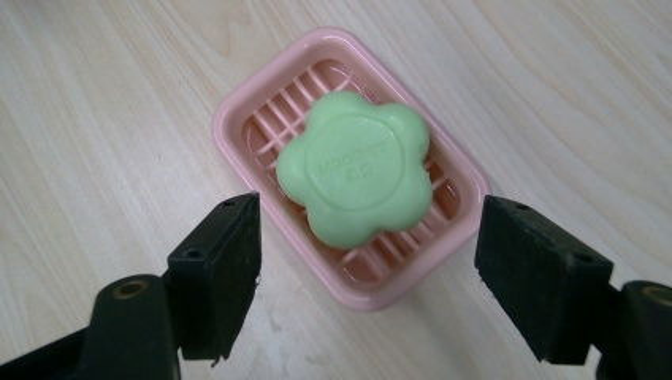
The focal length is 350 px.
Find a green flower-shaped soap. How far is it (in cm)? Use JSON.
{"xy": [354, 176], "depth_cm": 13.3}
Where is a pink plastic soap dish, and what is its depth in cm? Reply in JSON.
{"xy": [327, 64], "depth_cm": 17.4}
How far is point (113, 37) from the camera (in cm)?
21.2
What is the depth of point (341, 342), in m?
0.174
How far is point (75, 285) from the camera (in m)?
0.190
